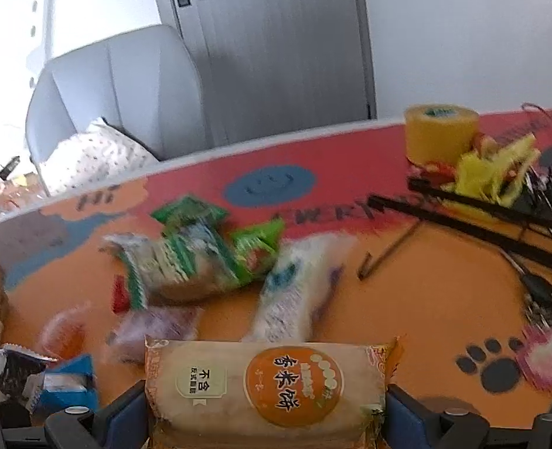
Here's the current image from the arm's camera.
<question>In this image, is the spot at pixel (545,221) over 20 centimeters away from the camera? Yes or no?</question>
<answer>Yes.</answer>
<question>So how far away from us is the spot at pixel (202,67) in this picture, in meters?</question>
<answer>It's 1.858 meters away.</answer>
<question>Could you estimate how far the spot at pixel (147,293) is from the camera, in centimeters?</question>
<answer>Close to 28.0 centimeters.</answer>
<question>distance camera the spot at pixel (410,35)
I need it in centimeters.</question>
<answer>Its depth is about 138.4 centimeters.</answer>
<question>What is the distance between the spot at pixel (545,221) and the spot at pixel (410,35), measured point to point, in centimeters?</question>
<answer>Close to 128.9 centimeters.</answer>
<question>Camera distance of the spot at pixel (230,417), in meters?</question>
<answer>The spot at pixel (230,417) sits about 0.114 meters away.</answer>
